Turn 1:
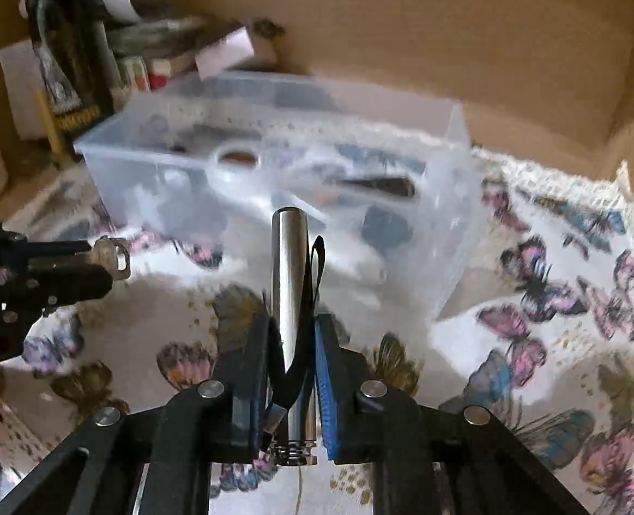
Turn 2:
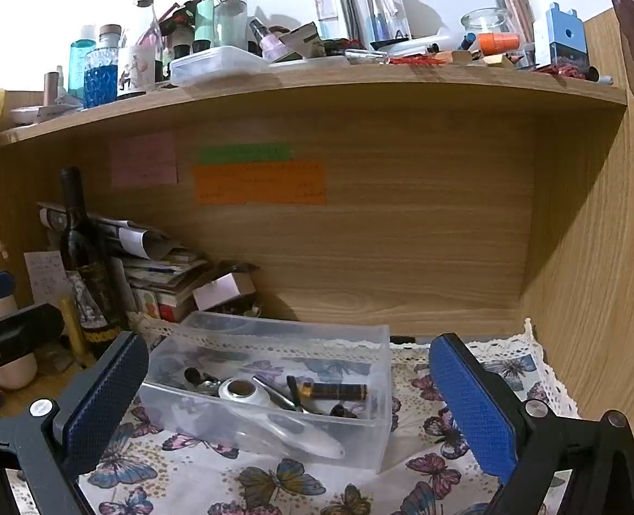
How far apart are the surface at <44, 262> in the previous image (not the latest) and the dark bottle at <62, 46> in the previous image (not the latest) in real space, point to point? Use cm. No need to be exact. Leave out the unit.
25
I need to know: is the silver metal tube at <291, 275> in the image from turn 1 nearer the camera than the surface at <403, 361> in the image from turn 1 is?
Yes
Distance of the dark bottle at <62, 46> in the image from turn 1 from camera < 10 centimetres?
No
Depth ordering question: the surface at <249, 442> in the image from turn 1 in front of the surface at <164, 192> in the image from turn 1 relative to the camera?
Yes
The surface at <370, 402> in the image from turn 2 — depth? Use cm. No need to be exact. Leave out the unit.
37
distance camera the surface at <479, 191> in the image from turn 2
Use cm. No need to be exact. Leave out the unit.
43
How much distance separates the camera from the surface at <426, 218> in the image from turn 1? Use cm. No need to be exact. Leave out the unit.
14
